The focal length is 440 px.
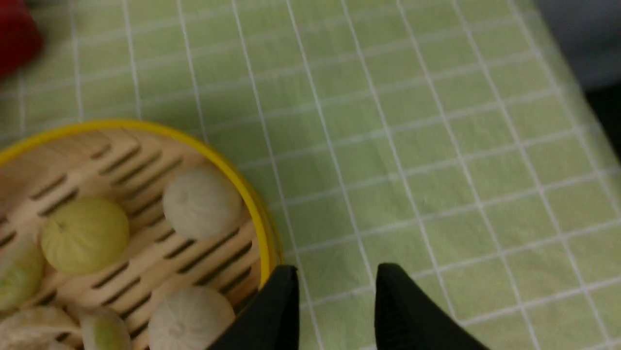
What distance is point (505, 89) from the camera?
38.1cm

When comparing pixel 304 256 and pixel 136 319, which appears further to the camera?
pixel 304 256

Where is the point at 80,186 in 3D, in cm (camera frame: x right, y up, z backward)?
(-17.6, -0.3, -32.5)

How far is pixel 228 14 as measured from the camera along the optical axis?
1.383 ft

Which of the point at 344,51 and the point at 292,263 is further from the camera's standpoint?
the point at 344,51

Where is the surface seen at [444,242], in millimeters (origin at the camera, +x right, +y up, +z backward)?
(94, -45, -333)

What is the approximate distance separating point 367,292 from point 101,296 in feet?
0.604

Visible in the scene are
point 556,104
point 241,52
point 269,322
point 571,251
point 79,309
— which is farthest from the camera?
point 241,52

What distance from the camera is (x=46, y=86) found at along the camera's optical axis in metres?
0.395

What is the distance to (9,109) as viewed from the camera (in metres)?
0.388

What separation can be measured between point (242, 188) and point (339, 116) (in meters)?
0.134

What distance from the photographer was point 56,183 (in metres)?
0.326

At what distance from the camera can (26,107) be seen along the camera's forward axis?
388 millimetres

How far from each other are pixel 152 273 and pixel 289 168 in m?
0.129

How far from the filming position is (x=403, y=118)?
37.4 cm

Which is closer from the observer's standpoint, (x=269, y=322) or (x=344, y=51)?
(x=269, y=322)

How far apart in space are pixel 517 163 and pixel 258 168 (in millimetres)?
209

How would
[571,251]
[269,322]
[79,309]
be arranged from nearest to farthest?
[269,322], [79,309], [571,251]

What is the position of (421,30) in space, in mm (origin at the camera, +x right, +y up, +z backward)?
(94, 140, -408)

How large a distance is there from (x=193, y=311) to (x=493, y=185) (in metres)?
0.241

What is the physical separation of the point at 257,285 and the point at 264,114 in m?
0.150

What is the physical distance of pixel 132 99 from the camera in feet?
1.272

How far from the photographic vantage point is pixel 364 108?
37.9 centimetres
